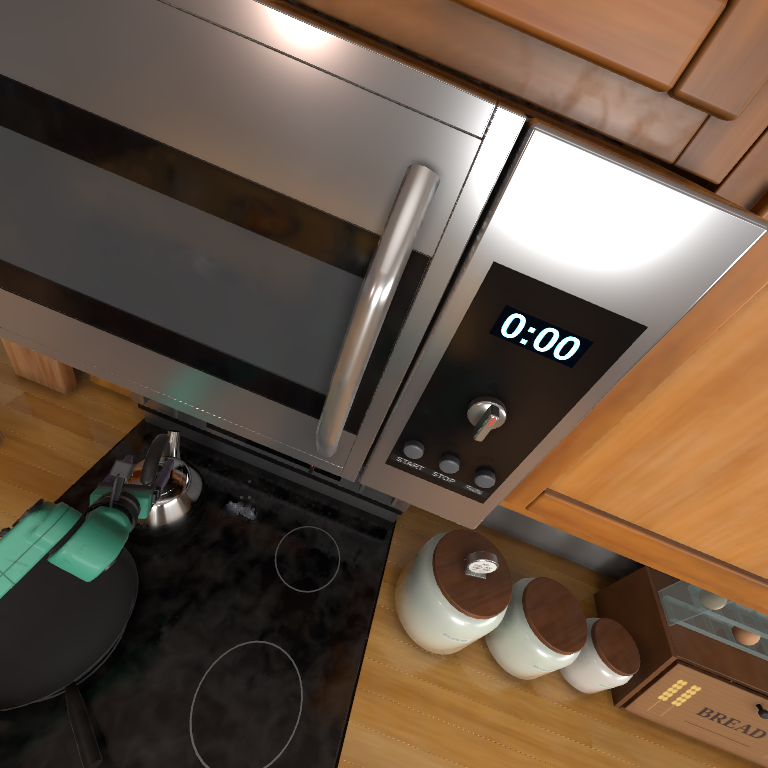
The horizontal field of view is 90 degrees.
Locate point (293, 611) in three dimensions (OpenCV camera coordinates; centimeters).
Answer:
(-20.0, 50.4, 85.3)

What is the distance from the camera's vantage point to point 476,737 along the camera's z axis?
0.794 meters

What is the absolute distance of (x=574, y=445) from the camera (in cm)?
47.9

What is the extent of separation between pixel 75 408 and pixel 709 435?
133.9 cm

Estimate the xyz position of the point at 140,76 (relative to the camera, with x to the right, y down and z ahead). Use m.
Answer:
(-0.168, -0.212, 0.266)

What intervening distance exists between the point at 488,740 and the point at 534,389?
34.12 inches

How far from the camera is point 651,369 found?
397 mm

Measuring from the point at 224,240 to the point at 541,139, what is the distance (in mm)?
252

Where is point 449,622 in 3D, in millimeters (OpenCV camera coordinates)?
(131, 478, 771)

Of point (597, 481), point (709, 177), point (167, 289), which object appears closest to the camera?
point (709, 177)

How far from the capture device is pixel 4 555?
1.541 ft

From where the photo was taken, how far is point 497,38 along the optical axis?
0.290 metres

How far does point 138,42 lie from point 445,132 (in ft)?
0.693

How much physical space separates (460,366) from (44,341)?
493mm

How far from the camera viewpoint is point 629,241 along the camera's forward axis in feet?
0.841

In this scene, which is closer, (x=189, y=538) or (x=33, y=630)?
(x=33, y=630)

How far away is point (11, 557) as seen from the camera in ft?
1.551

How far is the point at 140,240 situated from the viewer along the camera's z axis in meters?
0.348

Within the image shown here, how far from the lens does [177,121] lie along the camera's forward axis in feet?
0.911

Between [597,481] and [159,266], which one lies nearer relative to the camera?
[159,266]

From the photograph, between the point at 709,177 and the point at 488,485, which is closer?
the point at 709,177

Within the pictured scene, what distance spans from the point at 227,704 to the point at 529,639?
1.996 ft

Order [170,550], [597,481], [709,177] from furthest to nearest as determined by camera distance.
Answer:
[170,550] → [597,481] → [709,177]
